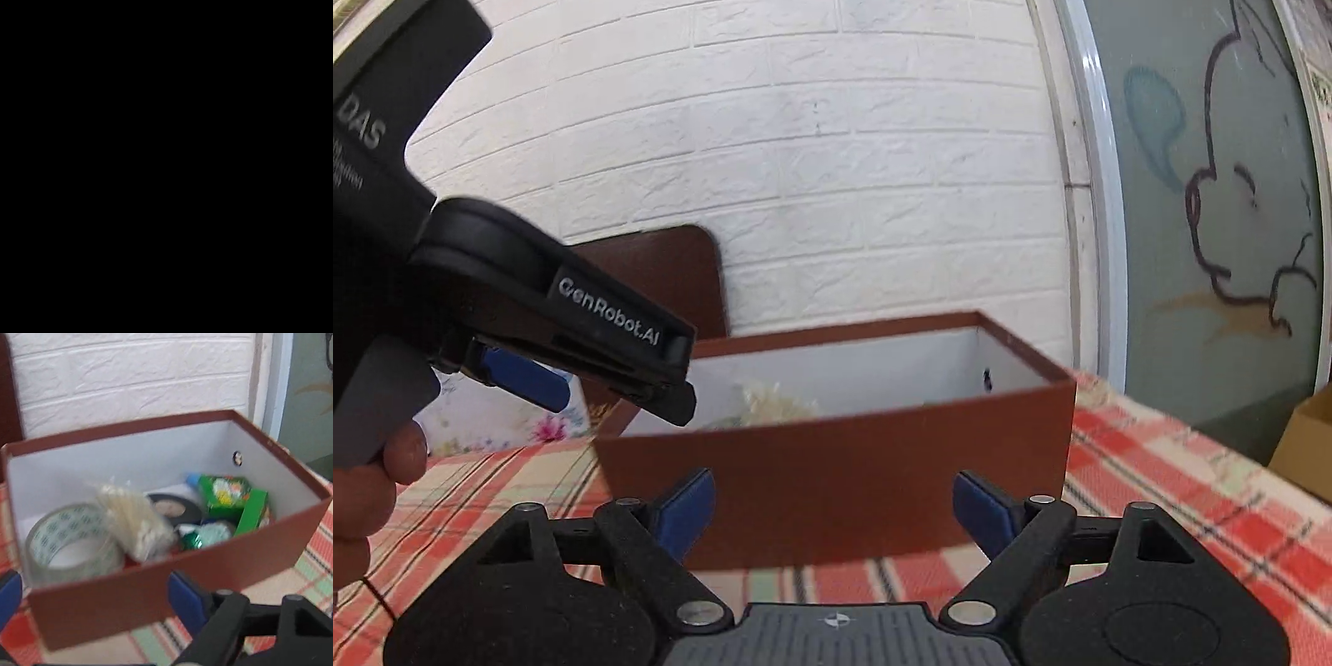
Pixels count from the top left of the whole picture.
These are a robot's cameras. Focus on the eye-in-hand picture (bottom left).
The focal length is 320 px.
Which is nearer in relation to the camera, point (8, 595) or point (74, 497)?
point (8, 595)

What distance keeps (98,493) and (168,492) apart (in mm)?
157

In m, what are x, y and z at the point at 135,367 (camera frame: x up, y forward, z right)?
(0.216, 0.499, -0.044)

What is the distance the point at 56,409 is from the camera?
0.461m

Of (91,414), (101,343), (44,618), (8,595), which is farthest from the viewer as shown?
(91,414)

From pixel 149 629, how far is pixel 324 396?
81.8 cm

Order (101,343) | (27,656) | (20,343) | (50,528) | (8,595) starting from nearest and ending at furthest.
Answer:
1. (8,595)
2. (27,656)
3. (50,528)
4. (20,343)
5. (101,343)

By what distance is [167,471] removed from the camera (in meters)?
0.421

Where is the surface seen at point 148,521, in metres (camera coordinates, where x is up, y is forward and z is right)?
(-0.020, 0.293, -0.017)

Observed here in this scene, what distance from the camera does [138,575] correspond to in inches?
8.39

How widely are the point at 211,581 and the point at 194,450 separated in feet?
0.653

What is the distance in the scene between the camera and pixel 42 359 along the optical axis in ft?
1.338

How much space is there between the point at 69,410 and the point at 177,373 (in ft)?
0.677

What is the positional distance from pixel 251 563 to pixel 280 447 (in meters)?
0.138

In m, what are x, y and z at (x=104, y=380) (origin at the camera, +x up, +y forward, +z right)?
(0.190, 0.480, -0.093)

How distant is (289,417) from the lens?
2.489 ft

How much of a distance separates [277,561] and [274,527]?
0.076 metres

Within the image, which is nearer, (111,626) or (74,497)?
(111,626)

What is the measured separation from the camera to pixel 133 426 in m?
0.359

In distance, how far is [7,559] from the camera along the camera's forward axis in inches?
12.61

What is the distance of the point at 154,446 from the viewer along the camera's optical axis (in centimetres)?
38.8

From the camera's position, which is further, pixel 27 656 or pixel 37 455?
pixel 37 455

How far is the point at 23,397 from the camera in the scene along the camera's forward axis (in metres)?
0.421
